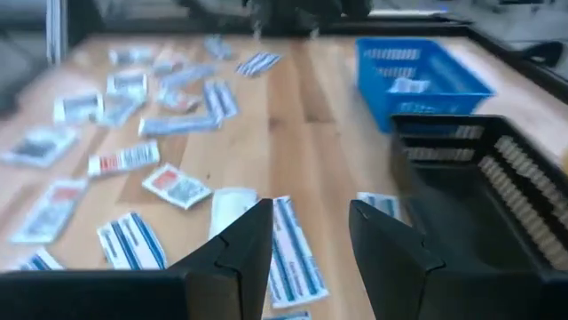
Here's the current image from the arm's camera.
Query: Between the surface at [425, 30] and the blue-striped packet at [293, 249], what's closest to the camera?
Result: Looks like the blue-striped packet at [293, 249].
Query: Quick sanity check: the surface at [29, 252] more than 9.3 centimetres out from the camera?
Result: Yes
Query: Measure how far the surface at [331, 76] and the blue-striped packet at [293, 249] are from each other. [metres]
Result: Looks like 0.289 metres.
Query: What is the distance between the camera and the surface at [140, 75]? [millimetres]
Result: Somewhere near 411 millimetres.
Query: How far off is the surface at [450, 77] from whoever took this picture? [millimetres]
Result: Looks like 347 millimetres.
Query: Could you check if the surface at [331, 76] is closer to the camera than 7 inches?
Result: No
